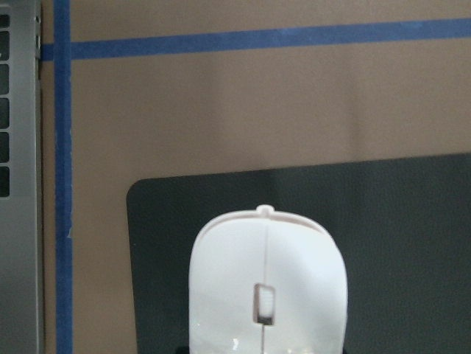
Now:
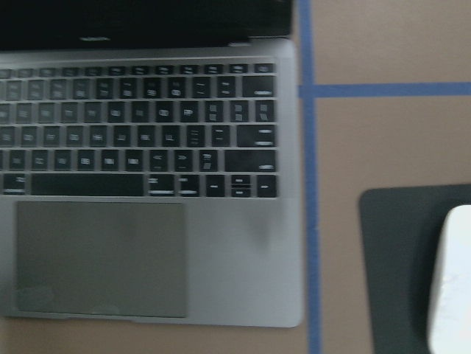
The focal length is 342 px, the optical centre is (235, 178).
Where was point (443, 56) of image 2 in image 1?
out of view
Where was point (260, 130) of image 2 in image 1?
out of view
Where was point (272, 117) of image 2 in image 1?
[3, 88]
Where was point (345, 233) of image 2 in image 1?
[106, 242]
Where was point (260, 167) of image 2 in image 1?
out of view
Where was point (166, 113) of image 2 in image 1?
out of view
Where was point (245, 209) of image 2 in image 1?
out of view
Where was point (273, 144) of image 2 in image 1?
[4, 123]
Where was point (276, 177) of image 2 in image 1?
[5, 169]
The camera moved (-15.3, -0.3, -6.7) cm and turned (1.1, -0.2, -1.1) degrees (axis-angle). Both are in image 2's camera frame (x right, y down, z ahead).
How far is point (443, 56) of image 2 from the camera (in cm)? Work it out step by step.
Match in image 1: out of view, so can't triangulate
Depth by eye ≈ 25.4 cm
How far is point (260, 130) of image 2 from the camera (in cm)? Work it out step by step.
Match in image 1: out of view, so can't triangulate
Depth by eye ≈ 25.6 cm
